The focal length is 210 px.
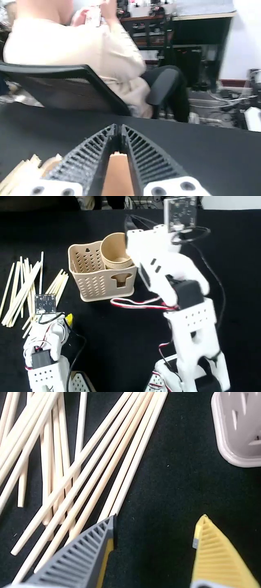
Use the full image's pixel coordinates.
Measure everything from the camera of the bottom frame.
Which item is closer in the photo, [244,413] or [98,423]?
[244,413]

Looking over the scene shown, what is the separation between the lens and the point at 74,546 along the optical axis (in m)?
0.102

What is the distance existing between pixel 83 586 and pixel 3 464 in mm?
138

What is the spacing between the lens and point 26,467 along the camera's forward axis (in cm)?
17.5

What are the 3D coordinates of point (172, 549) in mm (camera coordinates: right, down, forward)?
(29, 41, 149)

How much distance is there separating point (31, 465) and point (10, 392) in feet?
0.252

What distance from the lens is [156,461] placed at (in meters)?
0.168

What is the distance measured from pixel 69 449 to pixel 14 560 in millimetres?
94

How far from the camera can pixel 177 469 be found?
16.4 cm

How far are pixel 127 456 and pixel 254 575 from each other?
119mm

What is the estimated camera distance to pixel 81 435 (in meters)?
0.177

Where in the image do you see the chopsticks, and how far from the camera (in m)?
[77,450], 0.174 m

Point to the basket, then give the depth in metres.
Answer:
(249, 430), 0.132 metres

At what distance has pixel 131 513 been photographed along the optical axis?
15.9cm

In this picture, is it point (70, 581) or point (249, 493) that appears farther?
point (249, 493)

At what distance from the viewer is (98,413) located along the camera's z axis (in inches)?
7.23

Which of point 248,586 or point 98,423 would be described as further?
point 98,423

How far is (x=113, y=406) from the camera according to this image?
18.4 centimetres

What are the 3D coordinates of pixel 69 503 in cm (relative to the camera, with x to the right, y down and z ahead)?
(-4.6, 1.0, 16.0)
